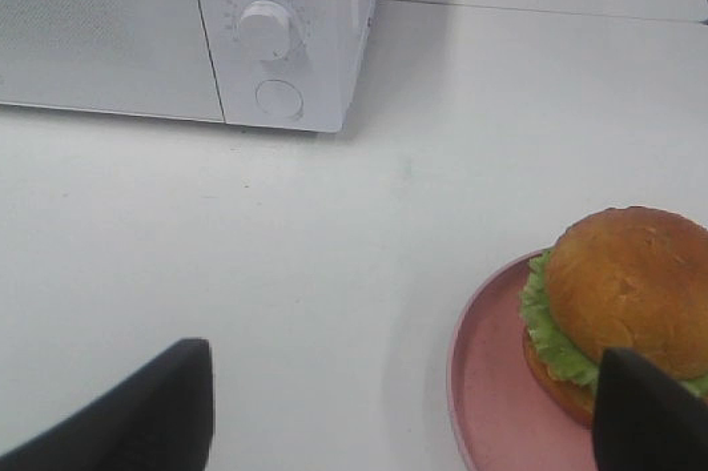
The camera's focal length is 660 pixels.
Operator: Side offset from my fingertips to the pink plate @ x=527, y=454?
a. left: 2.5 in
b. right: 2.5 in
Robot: b
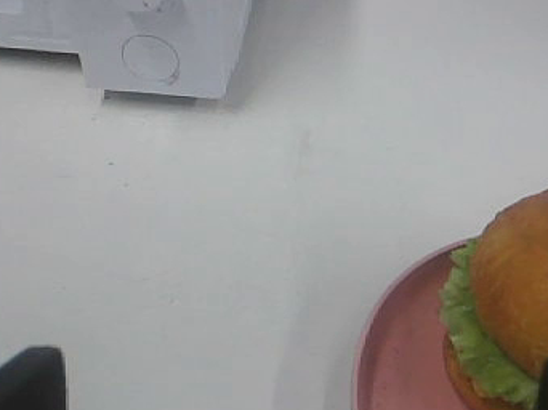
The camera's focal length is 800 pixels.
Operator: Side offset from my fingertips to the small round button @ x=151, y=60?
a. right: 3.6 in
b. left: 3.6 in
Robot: b
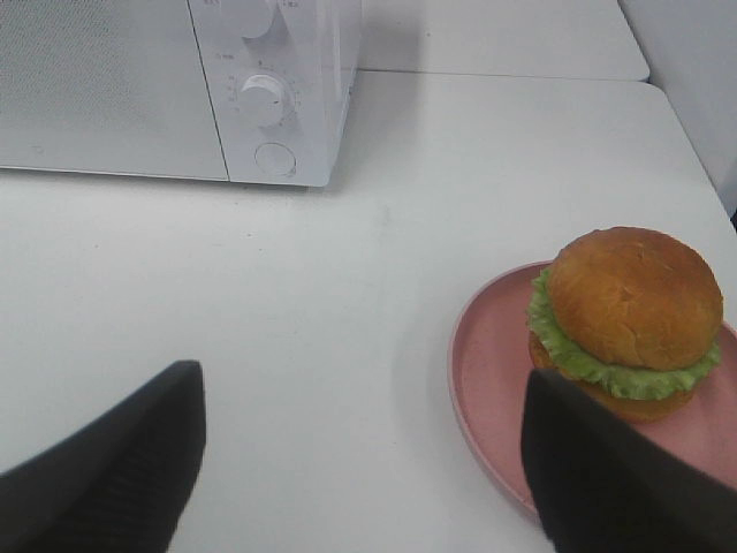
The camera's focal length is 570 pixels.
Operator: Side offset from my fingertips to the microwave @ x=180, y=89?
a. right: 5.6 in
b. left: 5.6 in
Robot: b
